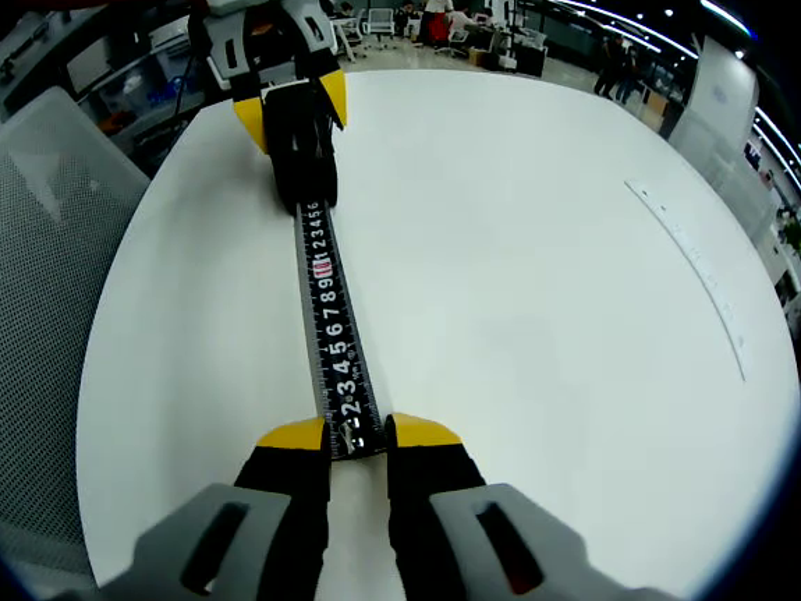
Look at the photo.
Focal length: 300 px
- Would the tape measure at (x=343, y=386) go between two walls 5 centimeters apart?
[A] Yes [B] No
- [A]
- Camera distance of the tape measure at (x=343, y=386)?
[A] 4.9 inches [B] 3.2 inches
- [A]
